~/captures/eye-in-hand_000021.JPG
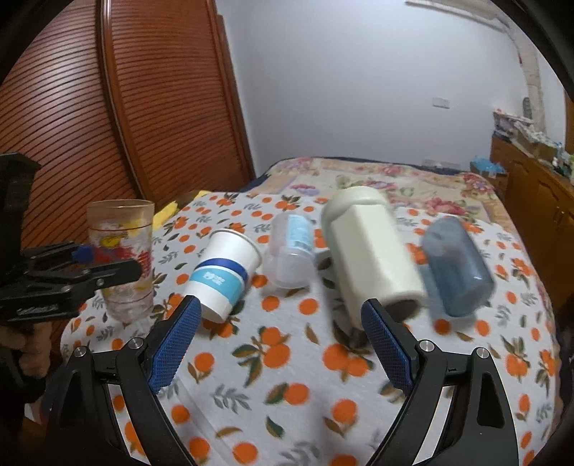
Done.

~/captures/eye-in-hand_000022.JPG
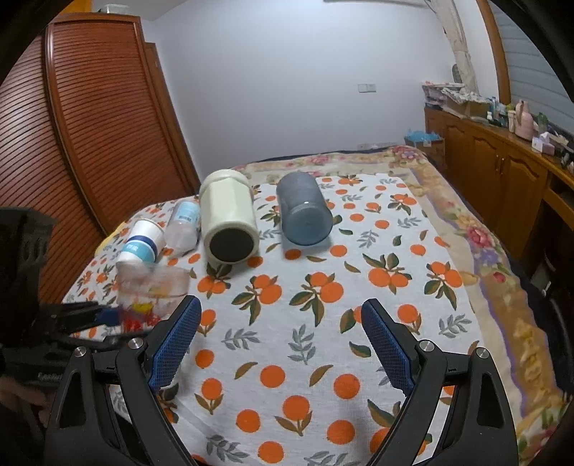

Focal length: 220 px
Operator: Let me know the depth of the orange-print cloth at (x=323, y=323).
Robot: about 18.8 cm
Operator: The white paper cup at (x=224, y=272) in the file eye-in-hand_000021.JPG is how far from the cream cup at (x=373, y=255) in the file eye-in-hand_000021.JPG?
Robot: about 13.7 cm
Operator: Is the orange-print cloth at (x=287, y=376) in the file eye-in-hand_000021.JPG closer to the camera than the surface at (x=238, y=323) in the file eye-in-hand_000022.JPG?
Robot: yes
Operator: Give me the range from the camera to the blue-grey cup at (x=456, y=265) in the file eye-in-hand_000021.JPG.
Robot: about 16.3 cm
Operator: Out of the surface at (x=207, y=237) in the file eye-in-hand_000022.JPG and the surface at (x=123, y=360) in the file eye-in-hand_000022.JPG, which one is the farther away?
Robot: the surface at (x=207, y=237) in the file eye-in-hand_000022.JPG
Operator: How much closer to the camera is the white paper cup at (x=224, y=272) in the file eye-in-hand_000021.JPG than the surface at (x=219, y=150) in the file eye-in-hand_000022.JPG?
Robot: 200.4 cm
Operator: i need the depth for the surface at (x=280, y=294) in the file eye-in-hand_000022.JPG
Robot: about 22.6 cm
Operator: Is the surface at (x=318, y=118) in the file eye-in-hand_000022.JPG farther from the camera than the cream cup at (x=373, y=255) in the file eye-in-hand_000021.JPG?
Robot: yes
